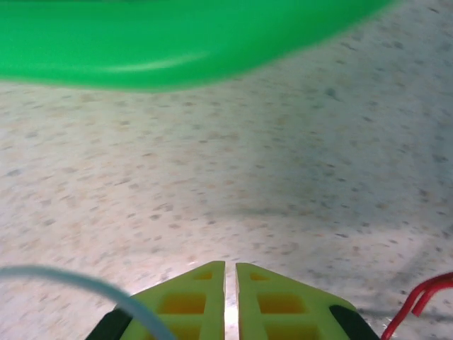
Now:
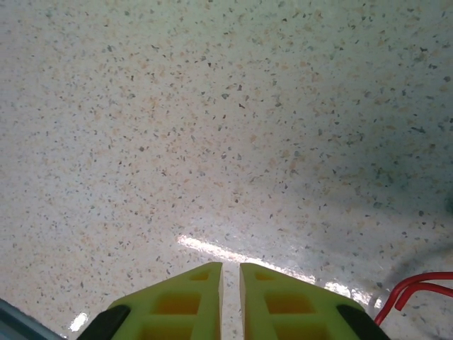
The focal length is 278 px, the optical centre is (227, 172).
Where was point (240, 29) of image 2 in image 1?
[160, 150]
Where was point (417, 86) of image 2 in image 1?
[332, 197]
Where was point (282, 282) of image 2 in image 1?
on the gripper
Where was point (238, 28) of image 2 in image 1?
[158, 150]
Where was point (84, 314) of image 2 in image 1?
out of view
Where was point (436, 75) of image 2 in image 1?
[345, 187]
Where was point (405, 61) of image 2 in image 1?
[318, 176]
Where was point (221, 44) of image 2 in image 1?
[143, 165]
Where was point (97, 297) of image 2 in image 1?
out of view
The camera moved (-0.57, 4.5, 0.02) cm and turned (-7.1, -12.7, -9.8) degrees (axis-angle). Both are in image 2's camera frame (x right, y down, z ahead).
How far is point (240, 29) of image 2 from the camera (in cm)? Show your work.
In image 1: (160, 150)
Lens distortion: small
Corrected for the turn = (160, 150) rotated by (7.1, 12.7, 9.8) degrees = (230, 110)
Shift in y = 110 − 29 = 81 px
Pixels from centre = 110 − 172 = -62 px
Depth = (focal length × move down − pixels from centre × move ahead) ÷ shift = (278 × 4.5 − (-62) × 0.02) ÷ 81 = (1251 − (-1.24)) ÷ 81 = 1252.24 ÷ 81 = 15.5 cm
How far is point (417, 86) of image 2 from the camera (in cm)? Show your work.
In image 1: (332, 197)
Lens distortion: small
Corrected for the turn = (332, 197) rotated by (7.1, 12.7, 9.8) degrees = (405, 188)
Shift in y = 188 − 86 = 102 px
Pixels from centre = 188 − 172 = 16 px
Depth = (focal length × move down − pixels from centre × move ahead) ÷ shift = (278 × 4.5 − 16 × 0.02) ÷ 102 = (1251 − 0.32) ÷ 102 = 1250.68 ÷ 102 = 12.3 cm
